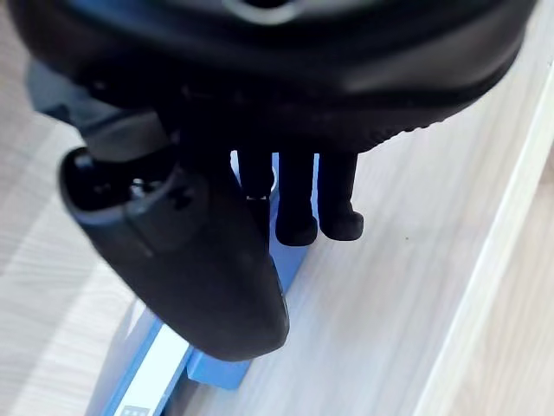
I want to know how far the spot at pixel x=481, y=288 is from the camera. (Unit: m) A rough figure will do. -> 0.10 m.
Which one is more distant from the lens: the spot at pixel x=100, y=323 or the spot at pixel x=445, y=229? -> The spot at pixel x=100, y=323.
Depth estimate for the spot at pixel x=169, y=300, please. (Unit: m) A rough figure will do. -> 0.06 m.
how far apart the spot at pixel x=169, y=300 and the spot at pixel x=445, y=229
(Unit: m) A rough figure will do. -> 0.11 m.
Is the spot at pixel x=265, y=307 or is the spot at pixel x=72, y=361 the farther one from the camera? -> The spot at pixel x=72, y=361.
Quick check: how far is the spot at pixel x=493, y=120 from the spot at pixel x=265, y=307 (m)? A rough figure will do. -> 0.12 m.
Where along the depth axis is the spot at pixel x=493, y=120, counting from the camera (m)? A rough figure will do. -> 0.11 m.
